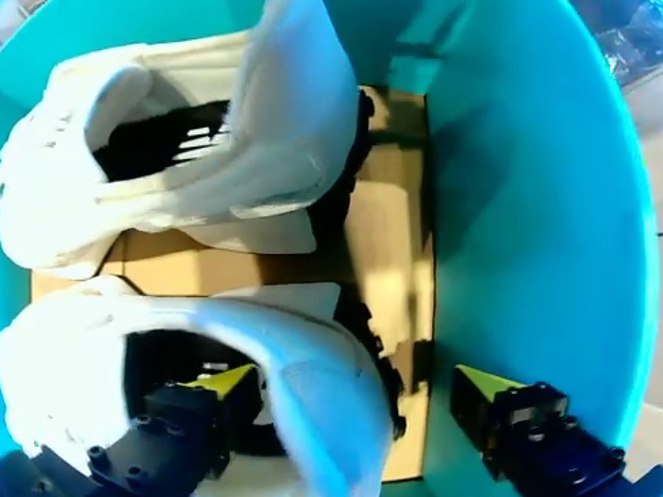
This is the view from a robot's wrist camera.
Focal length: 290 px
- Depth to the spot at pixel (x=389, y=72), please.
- ~16.3 cm.
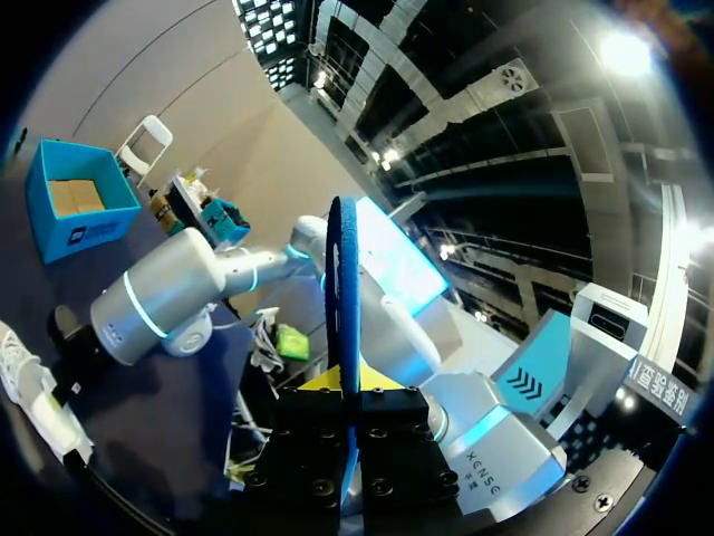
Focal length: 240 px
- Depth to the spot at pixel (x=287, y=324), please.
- ~217.9 cm.
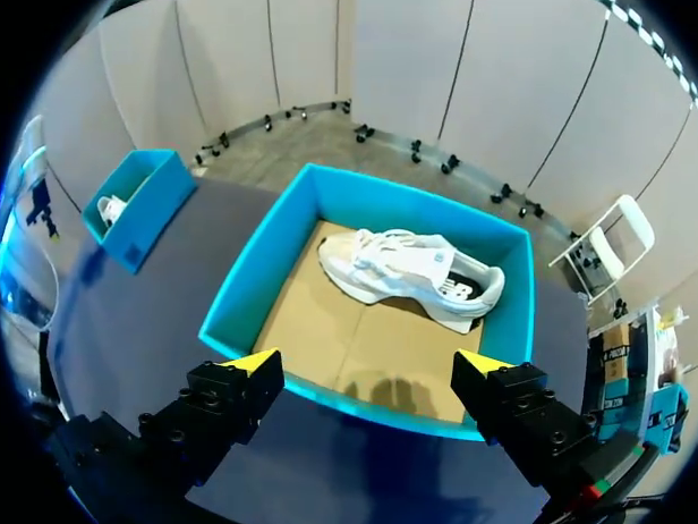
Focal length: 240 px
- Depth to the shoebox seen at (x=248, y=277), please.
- ~29.5 cm.
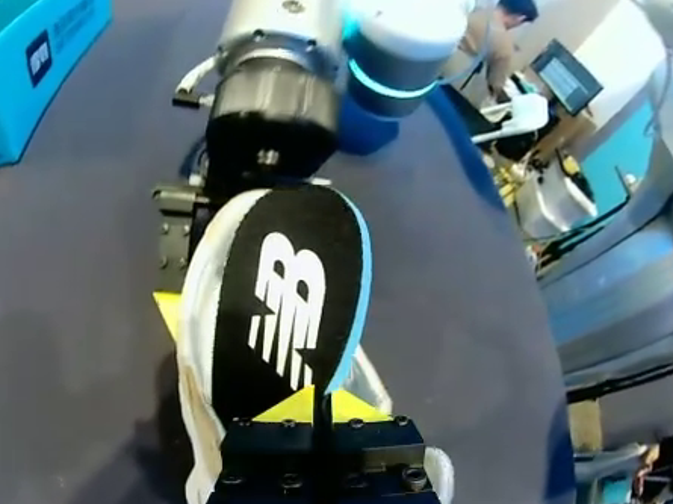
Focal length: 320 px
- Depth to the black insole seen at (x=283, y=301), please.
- ~11.8 cm.
